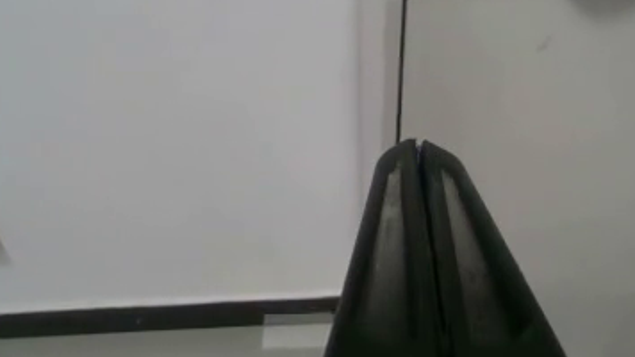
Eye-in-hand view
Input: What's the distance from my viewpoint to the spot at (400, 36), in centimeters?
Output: 35.9 cm
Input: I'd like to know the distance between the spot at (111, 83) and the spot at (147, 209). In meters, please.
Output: 0.224 m
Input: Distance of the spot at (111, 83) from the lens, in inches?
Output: 29.6 in
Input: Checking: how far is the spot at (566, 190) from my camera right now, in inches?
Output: 17.9 in
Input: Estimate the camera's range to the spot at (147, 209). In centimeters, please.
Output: 90.0 cm
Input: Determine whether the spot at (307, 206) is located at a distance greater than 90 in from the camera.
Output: no
